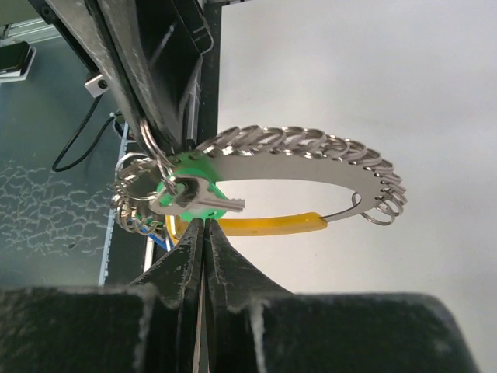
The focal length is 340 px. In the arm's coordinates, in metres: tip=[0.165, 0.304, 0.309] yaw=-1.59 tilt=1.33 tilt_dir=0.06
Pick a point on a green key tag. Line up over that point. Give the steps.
Green key tag: pixel (191, 166)
Where the gripper would land: (277, 296)
Gap right in the image ~ 0.004 m
Gap up in the image ~ 0.016 m
Image right, in the arm's axes = (cos(yaw), sin(yaw)) = (cos(-1.59), sin(-1.59)) = (-0.019, -1.000)
Image up, in the arm's axes = (-sin(yaw), cos(yaw)) = (1.000, -0.019)
Move = gap right * image right + gap up * image up = 0.004 * (-0.019, -1.000) + 0.016 * (1.000, -0.019) = (0.016, -0.004) m
Target = tip + move = (0.165, 0.304) + (0.016, -0.004) = (0.181, 0.300) m
Length of the move = sqrt(0.016**2 + (-0.004)**2) = 0.016 m
Lined up to begin with (within 0.02 m)? 0.016 < 0.02, so yes
